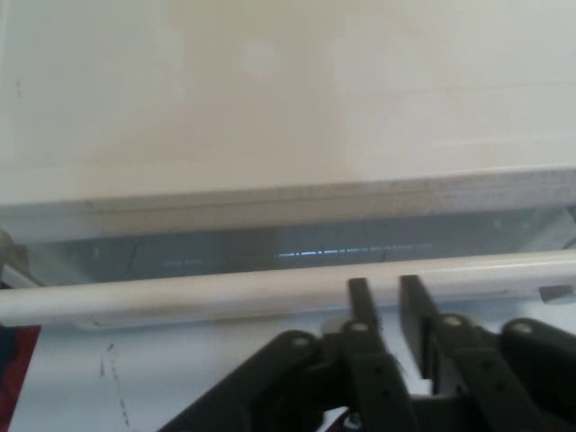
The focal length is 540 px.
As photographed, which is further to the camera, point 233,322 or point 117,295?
point 233,322

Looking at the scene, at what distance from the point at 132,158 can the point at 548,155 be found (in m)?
0.23

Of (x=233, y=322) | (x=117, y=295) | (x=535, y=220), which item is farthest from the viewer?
(x=233, y=322)

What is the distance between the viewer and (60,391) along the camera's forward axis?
505mm

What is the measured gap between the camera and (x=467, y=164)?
30.3 cm

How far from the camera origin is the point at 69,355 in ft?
1.70

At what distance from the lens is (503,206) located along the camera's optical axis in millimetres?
334

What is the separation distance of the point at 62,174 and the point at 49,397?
0.30 meters

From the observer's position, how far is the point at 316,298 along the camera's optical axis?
29.7cm

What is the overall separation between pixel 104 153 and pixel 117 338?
11.09 inches

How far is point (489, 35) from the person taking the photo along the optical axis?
0.34m

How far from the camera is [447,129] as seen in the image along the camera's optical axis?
0.31 m

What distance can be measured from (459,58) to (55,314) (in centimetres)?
27.3

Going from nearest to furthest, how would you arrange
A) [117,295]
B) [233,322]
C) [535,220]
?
[117,295] < [535,220] < [233,322]

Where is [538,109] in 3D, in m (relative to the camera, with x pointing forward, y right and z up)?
(0.319, 0.145, 0.062)

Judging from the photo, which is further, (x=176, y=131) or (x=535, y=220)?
(x=535, y=220)

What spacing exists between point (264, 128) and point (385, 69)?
0.272 ft

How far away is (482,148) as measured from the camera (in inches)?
12.08

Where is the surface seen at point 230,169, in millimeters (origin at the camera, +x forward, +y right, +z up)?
(297, -32, 25)

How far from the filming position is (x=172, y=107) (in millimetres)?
311

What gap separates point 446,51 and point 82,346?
41.5 centimetres

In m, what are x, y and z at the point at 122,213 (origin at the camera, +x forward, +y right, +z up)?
(0.303, -0.092, 0.001)
